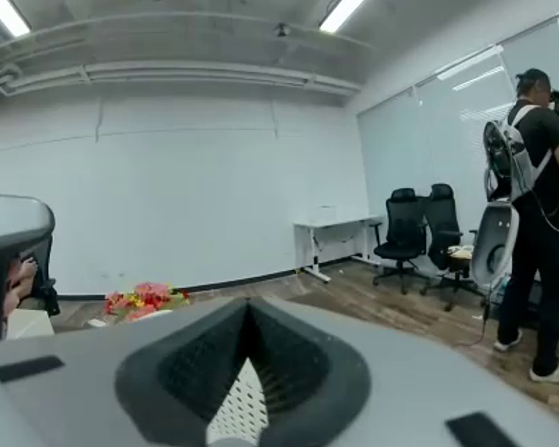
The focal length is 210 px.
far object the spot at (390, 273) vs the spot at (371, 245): spot at (371, 245)
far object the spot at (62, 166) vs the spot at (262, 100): spot at (262, 100)
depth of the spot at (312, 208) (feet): 10.1
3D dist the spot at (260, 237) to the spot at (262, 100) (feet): 6.5
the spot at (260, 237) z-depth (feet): 9.3
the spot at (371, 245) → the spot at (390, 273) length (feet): 2.5
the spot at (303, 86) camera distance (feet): 8.3
